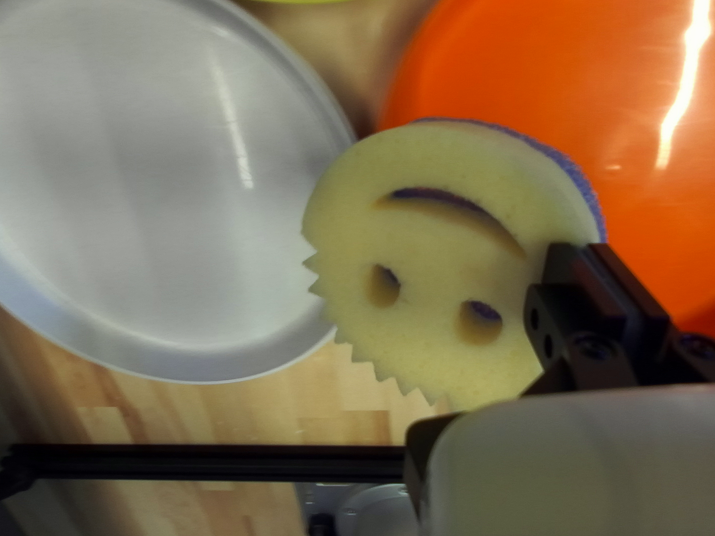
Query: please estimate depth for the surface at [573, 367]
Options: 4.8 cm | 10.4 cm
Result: 10.4 cm
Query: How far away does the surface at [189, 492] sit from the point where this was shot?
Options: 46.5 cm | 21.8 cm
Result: 46.5 cm
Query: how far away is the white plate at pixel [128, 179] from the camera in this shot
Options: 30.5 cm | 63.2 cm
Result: 30.5 cm
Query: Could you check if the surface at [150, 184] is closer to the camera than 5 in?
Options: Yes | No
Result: No
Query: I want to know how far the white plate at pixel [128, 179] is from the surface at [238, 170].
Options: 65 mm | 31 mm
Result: 65 mm
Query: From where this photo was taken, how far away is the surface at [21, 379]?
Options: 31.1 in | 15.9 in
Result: 15.9 in
